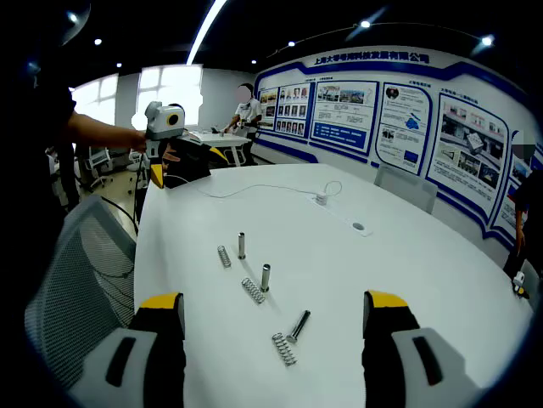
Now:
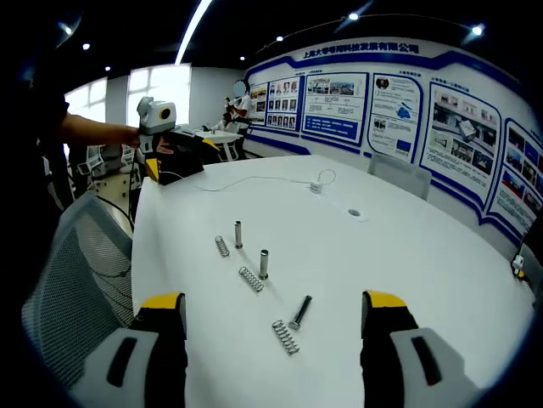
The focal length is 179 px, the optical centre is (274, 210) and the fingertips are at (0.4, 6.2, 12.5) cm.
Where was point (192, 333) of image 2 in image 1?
[190, 336]
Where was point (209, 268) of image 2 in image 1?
[211, 276]
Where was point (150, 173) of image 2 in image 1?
[155, 180]
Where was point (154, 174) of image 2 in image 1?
[159, 181]
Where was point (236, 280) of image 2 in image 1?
[237, 291]
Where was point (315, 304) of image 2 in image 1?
[313, 318]
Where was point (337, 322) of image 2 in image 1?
[334, 337]
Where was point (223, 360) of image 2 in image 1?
[221, 366]
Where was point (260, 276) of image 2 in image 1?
[261, 289]
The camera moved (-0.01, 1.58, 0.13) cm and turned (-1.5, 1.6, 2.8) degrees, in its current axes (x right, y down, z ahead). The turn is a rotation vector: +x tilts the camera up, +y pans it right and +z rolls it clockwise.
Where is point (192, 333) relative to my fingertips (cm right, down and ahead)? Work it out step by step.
Same point in image 1: (190, 336)
Lens distortion: too large to triangulate
Depth ≈ 17.9 cm
Right of the camera ≈ -11.1 cm
Down from the camera ≈ 16.5 cm
Offset = (right, down, depth) - fingertips = (-11.1, 16.5, 17.9) - (0.4, 6.2, 12.5) = (-11.5, 10.3, 5.4) cm
Between the fingers? no
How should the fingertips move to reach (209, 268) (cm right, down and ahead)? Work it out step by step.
Same point in image 1: (211, 276)
Lens distortion: small
Without the rotation = (211, 276) rotated by (1.5, -1.6, -2.8) degrees = (209, 274)
Parallax in y = 274 - 268 = 6 px, too small to triangulate
Depth ≈ 29.3 cm
Right of the camera ≈ -11.5 cm
Down from the camera ≈ 10.3 cm
Offset = (right, down, depth) - fingertips = (-11.5, 10.3, 29.3) - (0.4, 6.2, 12.5) = (-11.9, 4.1, 16.8) cm
Between the fingers? no
